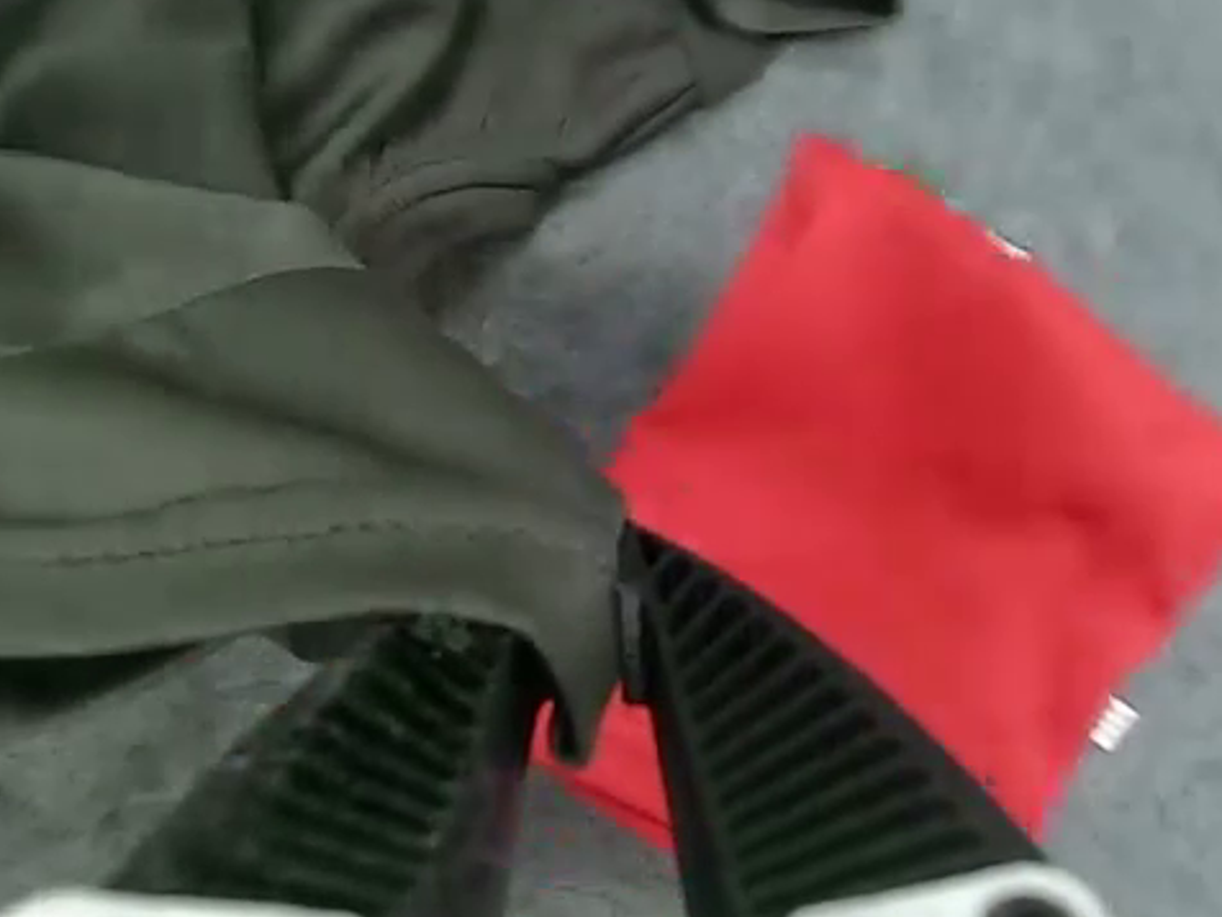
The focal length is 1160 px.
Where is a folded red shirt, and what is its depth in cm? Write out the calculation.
Position in the image: (930, 471)
Edges: (721, 301), (1159, 646)
Span in the image = √((1159 − 721)² + (646 − 301)²) = 558 px
Physical span ≈ 14.5 cm
Depth = focal length × physical span ÷ span in the image = 1160 × 14.5 ÷ 558 = 30.1 cm
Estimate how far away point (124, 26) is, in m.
0.253
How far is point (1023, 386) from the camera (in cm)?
29.2
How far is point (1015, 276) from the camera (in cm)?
29.3
